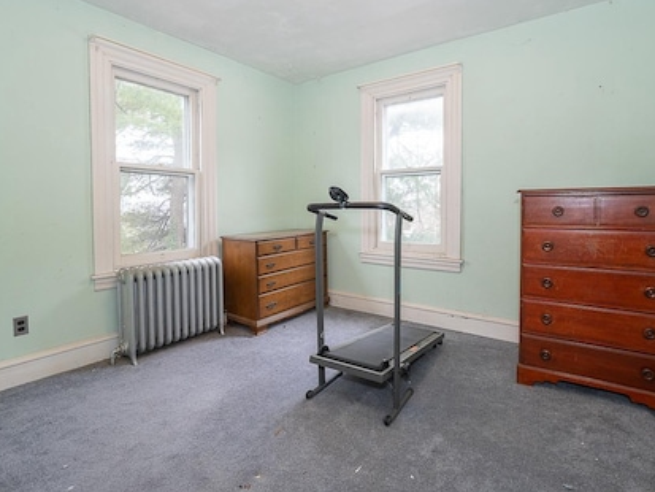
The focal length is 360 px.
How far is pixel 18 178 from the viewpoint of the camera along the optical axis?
235 centimetres

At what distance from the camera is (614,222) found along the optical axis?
1.88 metres

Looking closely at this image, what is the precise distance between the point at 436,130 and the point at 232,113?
2029mm

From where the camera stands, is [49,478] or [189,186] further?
[189,186]

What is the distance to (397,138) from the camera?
354cm

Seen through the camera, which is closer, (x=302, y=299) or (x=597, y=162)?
(x=597, y=162)

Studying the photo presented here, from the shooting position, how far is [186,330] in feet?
9.95

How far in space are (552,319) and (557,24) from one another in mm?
2220

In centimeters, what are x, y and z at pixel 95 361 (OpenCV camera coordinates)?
(-169, 83, 276)

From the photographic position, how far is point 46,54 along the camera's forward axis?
239 centimetres

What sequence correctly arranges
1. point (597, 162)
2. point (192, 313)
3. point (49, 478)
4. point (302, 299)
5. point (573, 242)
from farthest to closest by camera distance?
1. point (302, 299)
2. point (192, 313)
3. point (597, 162)
4. point (573, 242)
5. point (49, 478)

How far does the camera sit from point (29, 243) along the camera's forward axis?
2420 mm

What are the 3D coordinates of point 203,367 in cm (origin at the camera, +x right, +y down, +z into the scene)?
(-87, 85, 264)

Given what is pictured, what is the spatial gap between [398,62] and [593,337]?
110 inches

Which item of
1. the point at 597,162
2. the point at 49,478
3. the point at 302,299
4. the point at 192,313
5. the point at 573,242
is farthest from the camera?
the point at 302,299

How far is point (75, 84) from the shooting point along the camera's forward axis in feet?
8.29

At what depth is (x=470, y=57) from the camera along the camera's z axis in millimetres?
2945

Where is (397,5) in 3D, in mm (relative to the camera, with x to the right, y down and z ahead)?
(520, -1765, 2481)

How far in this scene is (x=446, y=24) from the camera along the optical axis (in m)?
2.75

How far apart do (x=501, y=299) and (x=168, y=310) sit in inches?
107

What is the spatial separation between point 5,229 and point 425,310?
10.6 feet

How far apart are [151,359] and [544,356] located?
2731mm

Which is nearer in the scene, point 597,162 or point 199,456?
point 199,456
